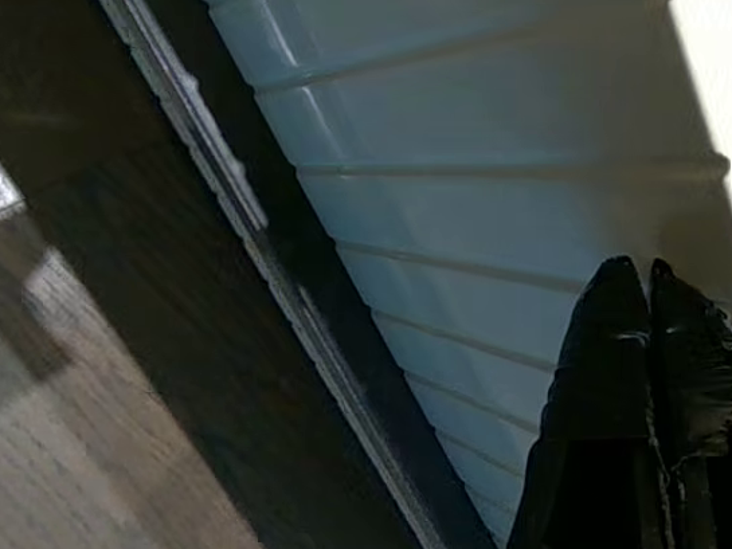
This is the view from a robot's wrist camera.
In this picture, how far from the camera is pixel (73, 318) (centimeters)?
48.5 cm
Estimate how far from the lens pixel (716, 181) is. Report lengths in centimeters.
11.3 cm
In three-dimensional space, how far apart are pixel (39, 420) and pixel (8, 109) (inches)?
6.1 in
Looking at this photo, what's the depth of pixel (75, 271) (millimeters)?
485 mm
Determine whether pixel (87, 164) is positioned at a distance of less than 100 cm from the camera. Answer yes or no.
yes
